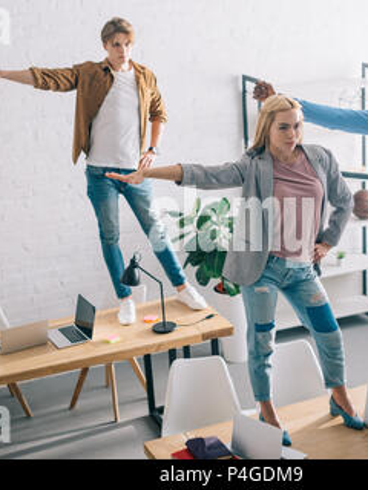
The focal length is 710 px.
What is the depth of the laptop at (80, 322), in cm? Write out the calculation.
Edges: (92, 304), (57, 348)
Real span ~ 30.8 cm
Span in pixels = sqrt((92 - 57)**2 + (348 - 304)**2) = 56 px
Distance from the camera = focal length * real span / span in pixels = 710 * 30.8 / 56 = 390.5 cm
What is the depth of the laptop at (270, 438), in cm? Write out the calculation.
Edges: (231, 449), (306, 454)
Real span ~ 27.4 cm
Span in pixels = sqrt((306 - 231)**2 + (454 - 449)**2) = 75 px
Distance from the camera = focal length * real span / span in pixels = 710 * 27.4 / 75 = 259.4 cm
